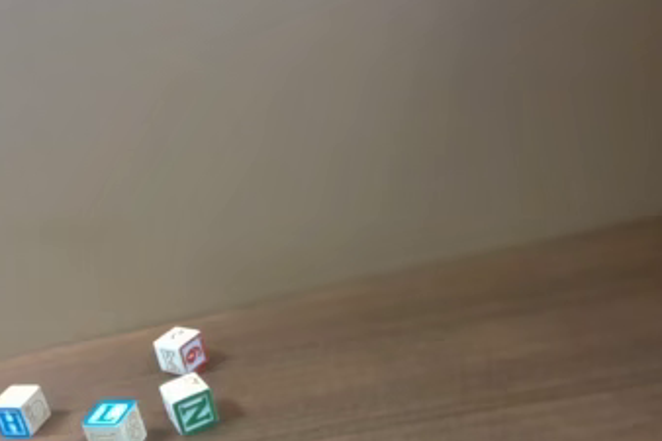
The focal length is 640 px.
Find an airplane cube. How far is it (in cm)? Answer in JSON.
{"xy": [114, 432], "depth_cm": 43.6}
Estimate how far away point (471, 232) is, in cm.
62.8
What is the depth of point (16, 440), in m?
0.501
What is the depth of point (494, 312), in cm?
52.0
